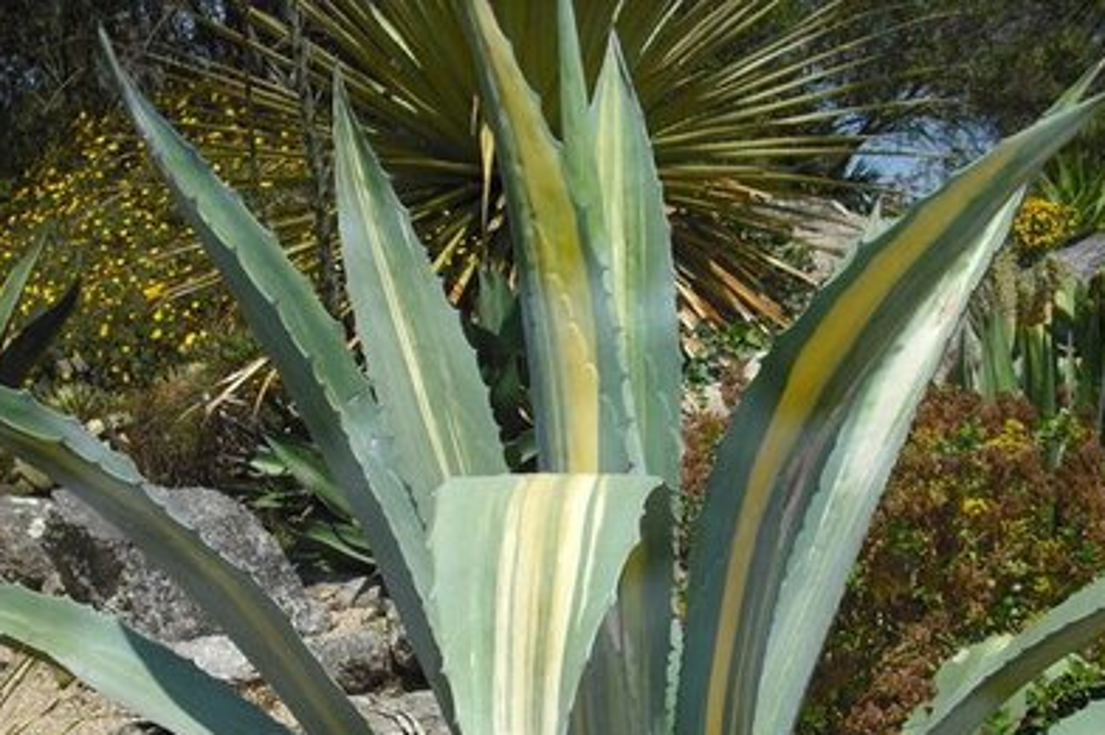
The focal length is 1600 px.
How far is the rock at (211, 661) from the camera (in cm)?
373.3
